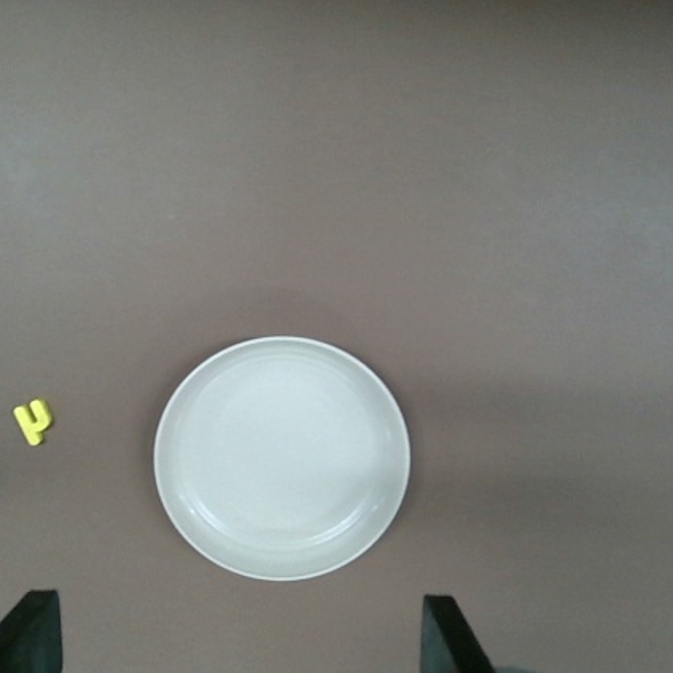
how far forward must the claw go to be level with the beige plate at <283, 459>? 334 millimetres
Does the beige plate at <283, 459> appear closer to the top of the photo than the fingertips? Yes
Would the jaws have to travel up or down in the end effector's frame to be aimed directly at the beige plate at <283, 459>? Down
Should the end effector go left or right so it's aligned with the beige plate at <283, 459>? Right
